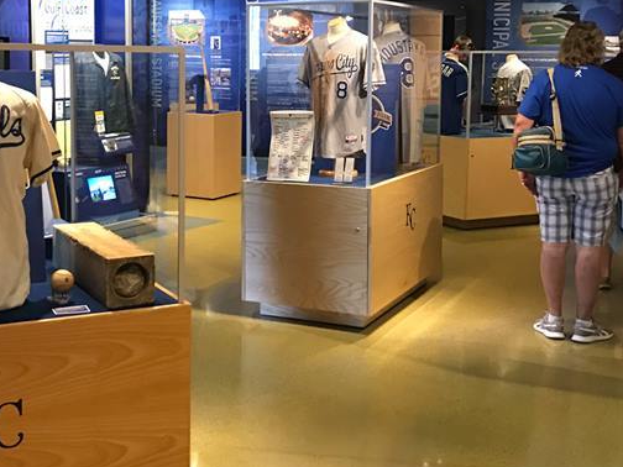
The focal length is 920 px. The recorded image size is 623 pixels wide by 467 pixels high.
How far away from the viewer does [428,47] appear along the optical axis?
229 inches

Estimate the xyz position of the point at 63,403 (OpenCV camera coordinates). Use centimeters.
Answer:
(-68, 47, 254)

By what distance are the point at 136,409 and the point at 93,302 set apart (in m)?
0.33

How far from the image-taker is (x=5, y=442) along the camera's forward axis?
2.48 m

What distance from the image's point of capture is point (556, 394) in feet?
14.2

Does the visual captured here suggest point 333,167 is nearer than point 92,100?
Yes

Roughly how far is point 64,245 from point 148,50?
0.74 m

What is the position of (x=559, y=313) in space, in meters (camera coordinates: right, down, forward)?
(1.33, 0.42, 5.12)

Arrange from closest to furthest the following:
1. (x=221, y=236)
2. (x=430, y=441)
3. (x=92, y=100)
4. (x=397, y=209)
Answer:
1. (x=430, y=441)
2. (x=397, y=209)
3. (x=92, y=100)
4. (x=221, y=236)

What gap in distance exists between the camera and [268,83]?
17.4ft

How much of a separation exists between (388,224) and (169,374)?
2691mm

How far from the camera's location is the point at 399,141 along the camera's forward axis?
549 centimetres

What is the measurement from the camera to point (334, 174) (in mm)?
5148

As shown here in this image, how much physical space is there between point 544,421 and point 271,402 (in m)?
1.15

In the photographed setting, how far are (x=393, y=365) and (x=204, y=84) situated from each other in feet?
20.5

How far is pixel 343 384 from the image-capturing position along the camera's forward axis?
435 cm

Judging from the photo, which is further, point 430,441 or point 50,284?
point 430,441

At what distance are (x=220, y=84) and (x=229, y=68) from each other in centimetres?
29

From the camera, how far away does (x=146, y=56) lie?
8.29 m

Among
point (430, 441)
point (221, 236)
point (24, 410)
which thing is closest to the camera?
point (24, 410)

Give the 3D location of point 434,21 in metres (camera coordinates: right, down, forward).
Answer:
(0.78, -1.34, 5.82)

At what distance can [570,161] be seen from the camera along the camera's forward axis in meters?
4.67
